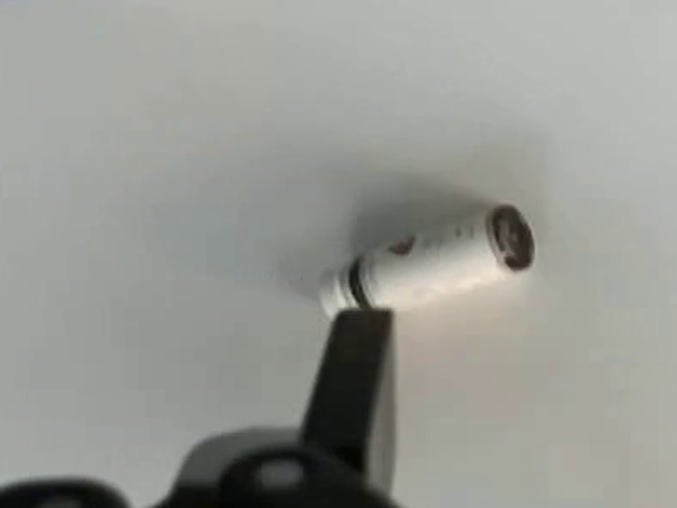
What's the camera's distance to the surface at 354,19 in inches? Leave out the unit.

19.3

what is distance of the loose white bottle at 435,262 to the camera
[inches] Leave out the unit.

17.3

Depth reading at the surface at 428,45 in inches? Leave out the unit.

18.5

Depth to the surface at 494,310, please. [inches] Leave out the unit.

17.7

Determine whether the surface at 440,137 is positioned at a distance of less than 10in from the camera. Reply YES or NO.

NO

Give me the range from the camera to the surface at 659,127. [inches] Leave out the unit.

16.4

